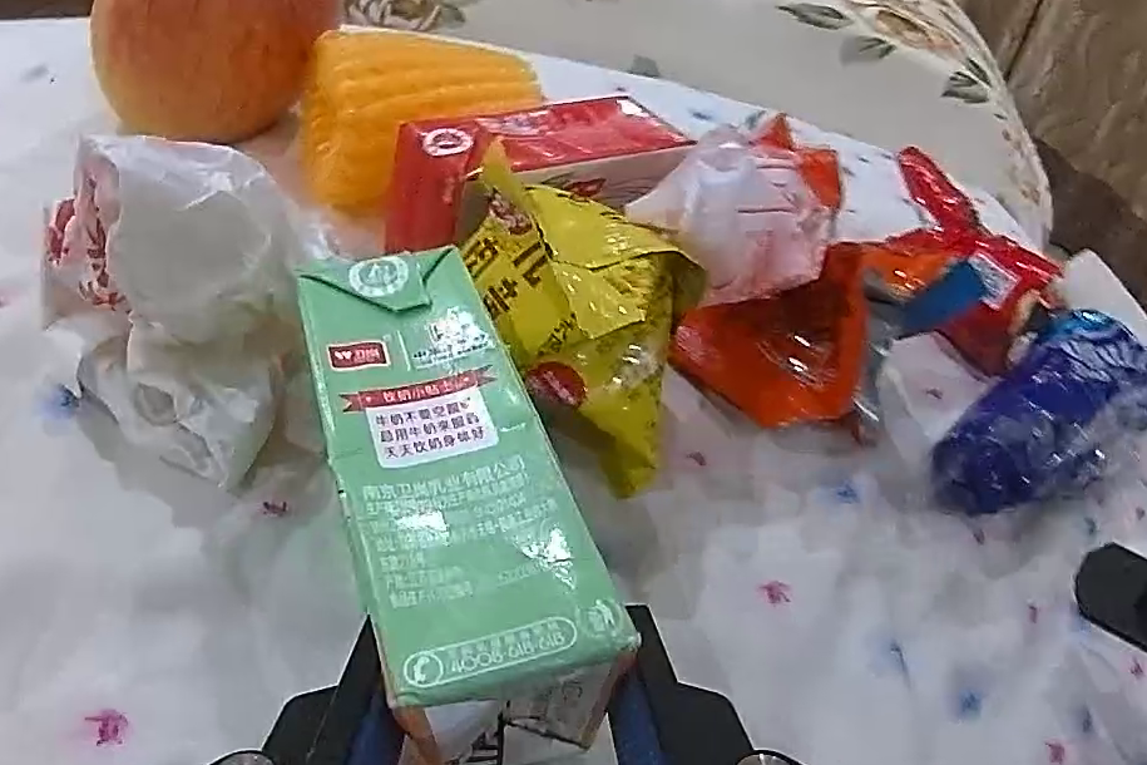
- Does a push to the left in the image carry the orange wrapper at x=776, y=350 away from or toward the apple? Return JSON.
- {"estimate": "toward"}
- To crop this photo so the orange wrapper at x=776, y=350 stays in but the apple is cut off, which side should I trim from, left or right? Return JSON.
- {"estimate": "left"}
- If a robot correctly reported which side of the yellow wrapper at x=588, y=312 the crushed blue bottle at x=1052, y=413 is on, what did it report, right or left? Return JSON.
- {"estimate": "right"}
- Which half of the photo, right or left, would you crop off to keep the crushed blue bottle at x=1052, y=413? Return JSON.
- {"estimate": "left"}
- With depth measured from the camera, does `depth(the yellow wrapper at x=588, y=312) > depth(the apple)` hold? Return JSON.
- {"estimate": "no"}
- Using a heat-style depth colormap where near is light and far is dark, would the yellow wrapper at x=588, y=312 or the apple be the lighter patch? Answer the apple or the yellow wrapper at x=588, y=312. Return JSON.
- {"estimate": "the yellow wrapper"}
